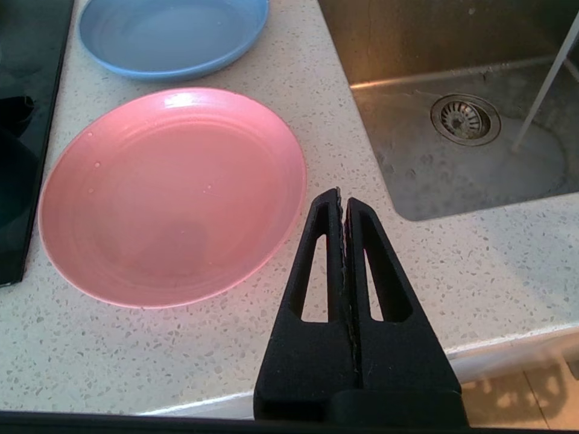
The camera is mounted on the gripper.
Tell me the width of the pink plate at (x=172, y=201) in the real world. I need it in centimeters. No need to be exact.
20cm.

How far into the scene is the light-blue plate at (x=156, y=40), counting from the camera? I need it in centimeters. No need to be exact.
42cm.

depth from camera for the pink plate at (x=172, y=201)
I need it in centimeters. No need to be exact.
31cm.

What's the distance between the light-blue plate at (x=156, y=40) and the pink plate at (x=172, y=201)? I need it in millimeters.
219mm.

